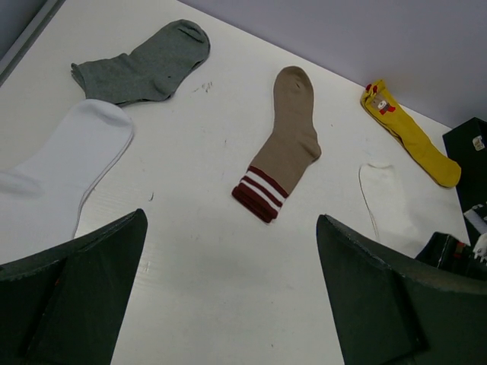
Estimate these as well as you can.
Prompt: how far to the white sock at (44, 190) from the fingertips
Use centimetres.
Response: The white sock at (44, 190) lies roughly 29.9 cm from the fingertips.

